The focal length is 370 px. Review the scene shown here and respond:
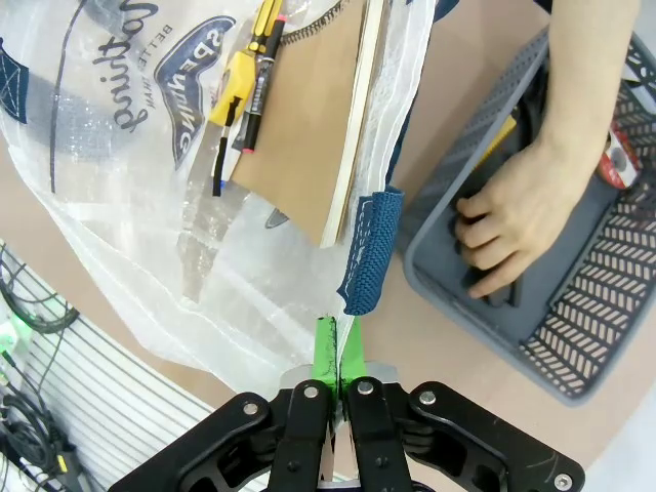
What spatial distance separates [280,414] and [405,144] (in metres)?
0.31

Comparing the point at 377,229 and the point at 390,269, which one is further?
the point at 390,269

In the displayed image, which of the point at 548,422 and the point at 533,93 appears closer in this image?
the point at 533,93

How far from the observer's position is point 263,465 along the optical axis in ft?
0.32

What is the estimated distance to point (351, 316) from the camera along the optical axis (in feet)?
0.43

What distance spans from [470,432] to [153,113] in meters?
0.37

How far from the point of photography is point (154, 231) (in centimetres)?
33.3

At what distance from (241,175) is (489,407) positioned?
1.236 ft

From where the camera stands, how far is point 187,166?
1.096ft

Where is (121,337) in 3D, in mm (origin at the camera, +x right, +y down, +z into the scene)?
(-236, 97, 373)

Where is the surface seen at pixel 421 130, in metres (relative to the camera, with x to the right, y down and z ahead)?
(0.091, -0.120, 0.345)

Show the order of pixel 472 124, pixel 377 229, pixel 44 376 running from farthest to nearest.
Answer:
pixel 44 376 → pixel 472 124 → pixel 377 229

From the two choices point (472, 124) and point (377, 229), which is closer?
point (377, 229)

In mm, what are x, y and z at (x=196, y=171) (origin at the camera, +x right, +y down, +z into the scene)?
(-126, -77, 334)

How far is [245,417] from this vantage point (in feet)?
0.30

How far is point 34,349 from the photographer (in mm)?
518

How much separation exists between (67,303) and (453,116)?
62.8cm

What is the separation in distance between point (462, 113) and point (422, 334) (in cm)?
23.2

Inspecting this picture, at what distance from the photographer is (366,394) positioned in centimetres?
10.0

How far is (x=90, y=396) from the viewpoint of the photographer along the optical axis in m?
0.54

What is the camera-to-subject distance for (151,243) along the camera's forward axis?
1.087ft

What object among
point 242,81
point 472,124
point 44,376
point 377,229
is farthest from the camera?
point 44,376

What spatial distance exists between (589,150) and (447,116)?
148 millimetres
